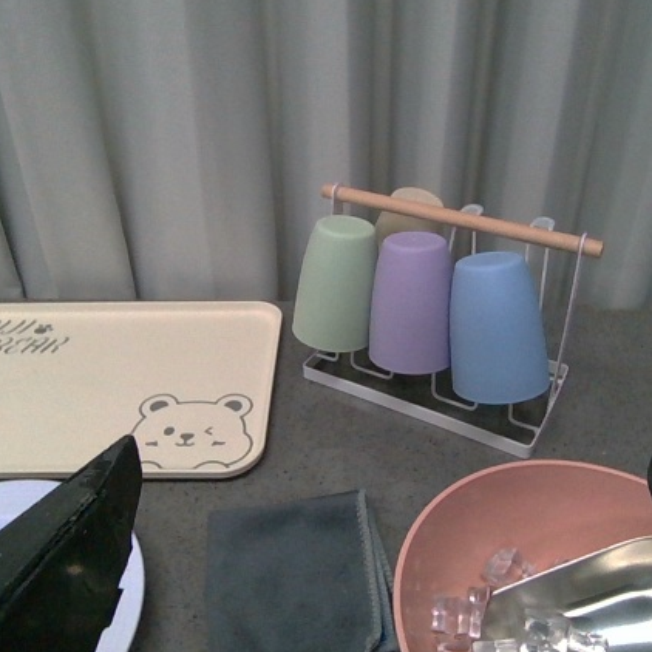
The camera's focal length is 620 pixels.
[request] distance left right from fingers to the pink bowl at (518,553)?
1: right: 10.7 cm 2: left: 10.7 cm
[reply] 1
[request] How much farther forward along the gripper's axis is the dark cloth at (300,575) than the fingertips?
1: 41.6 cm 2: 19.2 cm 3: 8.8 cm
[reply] 2
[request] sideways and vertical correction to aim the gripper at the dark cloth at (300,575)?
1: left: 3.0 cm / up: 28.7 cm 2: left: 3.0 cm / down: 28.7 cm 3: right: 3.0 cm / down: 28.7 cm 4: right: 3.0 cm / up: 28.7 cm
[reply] 2
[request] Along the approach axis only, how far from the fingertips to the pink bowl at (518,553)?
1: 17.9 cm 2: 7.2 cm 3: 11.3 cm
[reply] 1
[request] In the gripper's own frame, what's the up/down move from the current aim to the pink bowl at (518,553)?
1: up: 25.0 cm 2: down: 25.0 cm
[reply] 2
